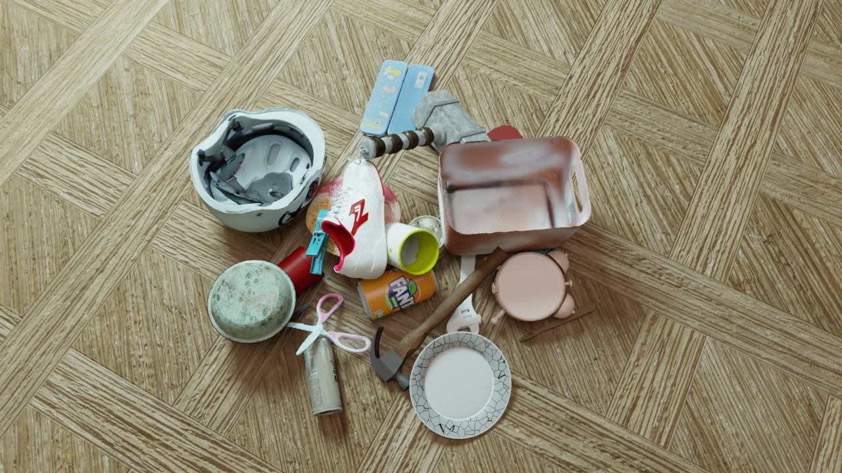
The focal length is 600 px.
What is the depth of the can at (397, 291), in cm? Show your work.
Edge pixels: (362, 302), (434, 275)
Real span ≈ 14.8 cm
Apparent span = √((434 − 362)² + (302 − 275)²) = 77 px
Depth = focal length × real span ÷ apparent span = 600 × 14.8 ÷ 77 = 115.3 cm
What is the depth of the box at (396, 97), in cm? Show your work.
Edge pixels: (405, 62), (379, 136)
Real span ≈ 17.6 cm
Apparent span = √((405 − 379)² + (136 − 62)²) = 78 px
Depth = focal length × real span ÷ apparent span = 600 × 17.6 ÷ 78 = 135.4 cm
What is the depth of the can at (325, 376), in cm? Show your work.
Edge pixels: (318, 338), (330, 413)
Real span ≈ 13.9 cm
Apparent span = √((330 − 318)² + (413 − 338)²) = 76 px
Depth = focal length × real span ÷ apparent span = 600 × 13.9 ÷ 76 = 109.7 cm
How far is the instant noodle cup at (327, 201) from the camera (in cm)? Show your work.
Edge pixels: (310, 233), (390, 188)
Real span ≈ 18.2 cm
Apparent span = √((390 − 310)² + (233 − 188)²) = 92 px
Depth = focal length × real span ÷ apparent span = 600 × 18.2 ÷ 92 = 118.7 cm
